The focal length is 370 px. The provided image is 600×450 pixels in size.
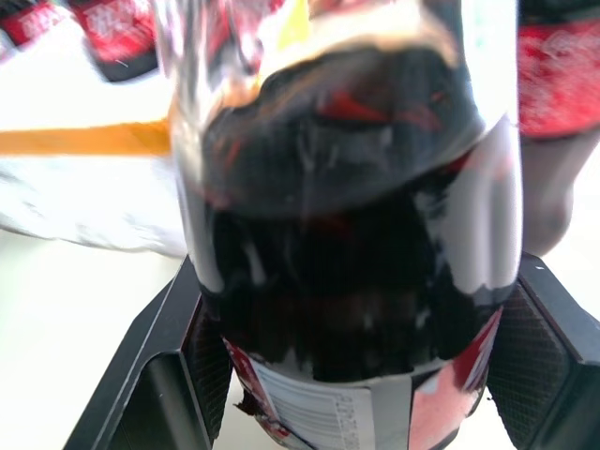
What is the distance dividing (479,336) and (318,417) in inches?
1.14

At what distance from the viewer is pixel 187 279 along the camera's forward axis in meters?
0.070

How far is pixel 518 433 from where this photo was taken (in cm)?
6.5

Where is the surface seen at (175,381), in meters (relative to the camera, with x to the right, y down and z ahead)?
(-0.019, 0.025, 0.059)

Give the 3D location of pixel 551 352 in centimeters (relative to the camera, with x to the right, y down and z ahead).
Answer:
(4.0, 2.0, 5.8)

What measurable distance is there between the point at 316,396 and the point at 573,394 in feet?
0.127

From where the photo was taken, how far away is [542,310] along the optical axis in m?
0.061

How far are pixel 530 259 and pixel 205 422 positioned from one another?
0.221ft

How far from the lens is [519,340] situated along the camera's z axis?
6.4cm

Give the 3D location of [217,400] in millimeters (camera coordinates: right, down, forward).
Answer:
(-15, 33, 69)

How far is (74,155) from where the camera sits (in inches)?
5.95

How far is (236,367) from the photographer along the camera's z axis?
0.066 m

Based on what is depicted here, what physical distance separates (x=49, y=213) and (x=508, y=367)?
0.231 m

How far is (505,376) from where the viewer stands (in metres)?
0.068

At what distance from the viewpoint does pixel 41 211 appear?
0.209 metres

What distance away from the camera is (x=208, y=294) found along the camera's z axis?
62mm
